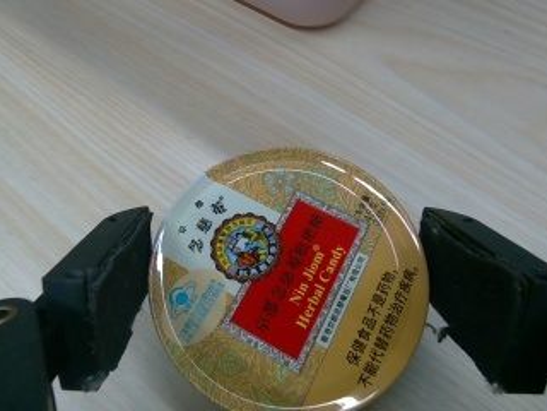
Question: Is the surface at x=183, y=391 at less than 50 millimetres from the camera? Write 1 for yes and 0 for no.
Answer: 0

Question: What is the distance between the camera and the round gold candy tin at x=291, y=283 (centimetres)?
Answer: 7.9 centimetres.

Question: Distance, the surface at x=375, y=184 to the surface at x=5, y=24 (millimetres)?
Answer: 186 millimetres.

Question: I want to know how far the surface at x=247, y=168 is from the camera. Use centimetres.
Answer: 9.0 centimetres.

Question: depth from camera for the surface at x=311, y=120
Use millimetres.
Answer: 144 millimetres.

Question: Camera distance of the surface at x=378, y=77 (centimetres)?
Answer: 15.3 centimetres.

